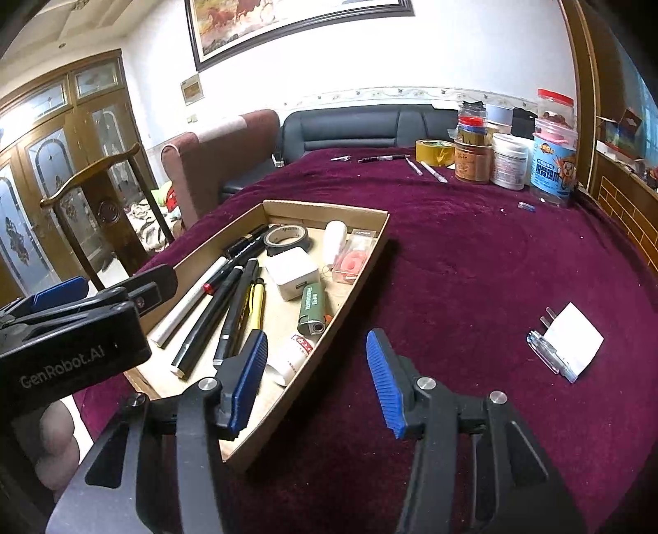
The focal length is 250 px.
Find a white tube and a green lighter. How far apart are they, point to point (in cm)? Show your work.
White tube: pixel (292, 355), depth ≈ 16.7 cm
Green lighter: pixel (310, 308), depth ≈ 19.3 cm
Offset across the image ≈ 3.1 cm
Depth offset = 19.3 − 16.7 = 2.6 cm
Distance = √(offset across the image² + depth offset²) = √(3.1² + 2.6²) = 4.0 cm
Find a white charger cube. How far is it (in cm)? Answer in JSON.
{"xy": [292, 272], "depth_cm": 24.4}
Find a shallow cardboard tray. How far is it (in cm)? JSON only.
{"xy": [372, 251], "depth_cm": 23.4}
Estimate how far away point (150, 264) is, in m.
0.355
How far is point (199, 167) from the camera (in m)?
1.211
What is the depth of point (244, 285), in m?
0.256
